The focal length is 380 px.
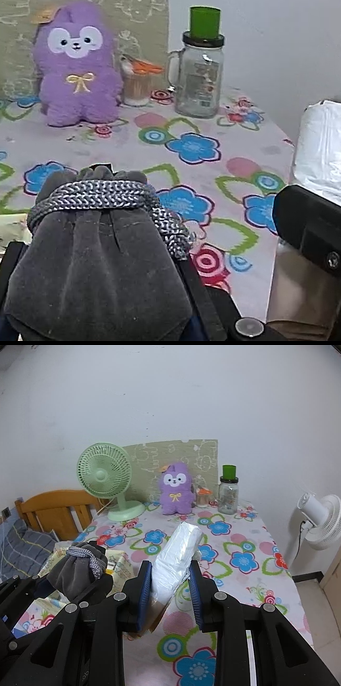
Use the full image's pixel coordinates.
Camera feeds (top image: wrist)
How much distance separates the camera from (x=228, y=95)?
0.77m

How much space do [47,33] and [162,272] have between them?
59.2cm

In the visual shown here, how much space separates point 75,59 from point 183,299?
555 millimetres

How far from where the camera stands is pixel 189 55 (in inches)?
24.30

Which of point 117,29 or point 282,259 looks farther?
point 117,29

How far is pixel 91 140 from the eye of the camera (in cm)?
57.7

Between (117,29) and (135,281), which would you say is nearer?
(135,281)

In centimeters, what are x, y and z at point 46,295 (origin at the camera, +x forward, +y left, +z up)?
(8.8, 3.0, -3.1)

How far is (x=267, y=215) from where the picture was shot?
456 millimetres

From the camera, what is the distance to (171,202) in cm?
46.4

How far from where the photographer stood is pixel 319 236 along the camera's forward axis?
0.349 feet

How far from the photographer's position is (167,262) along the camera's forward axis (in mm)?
100

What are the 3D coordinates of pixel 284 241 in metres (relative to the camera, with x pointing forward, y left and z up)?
(0.131, -0.041, -0.025)

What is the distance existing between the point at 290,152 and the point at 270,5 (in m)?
0.35

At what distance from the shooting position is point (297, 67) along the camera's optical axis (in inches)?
33.08

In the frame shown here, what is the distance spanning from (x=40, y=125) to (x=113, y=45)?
189 mm
